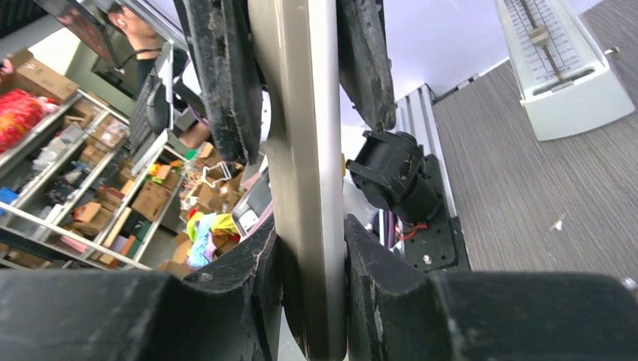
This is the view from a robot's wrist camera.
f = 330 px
**Question:** Distance, the surface at <380, 94> to the surface at <371, 189>? Give it in centimetres.
**Answer:** 32.7 centimetres

**Question:** Can you tell how far the surface at <343, 294> is from the camera? Give it in centimetres.
**Answer:** 10.2 centimetres

**Question:** Tell me which of the surface at <371, 189> and the surface at <41, 180> is more distant from the lens.
**Answer:** the surface at <41, 180>

**Question:** Who is nearer to the camera, the surface at <435, 232> or the surface at <380, 94>?
**Answer:** the surface at <380, 94>

**Question:** How far is the surface at <511, 20> from me, looking through this camera? Give it in centimetres.
**Answer:** 32.7 centimetres

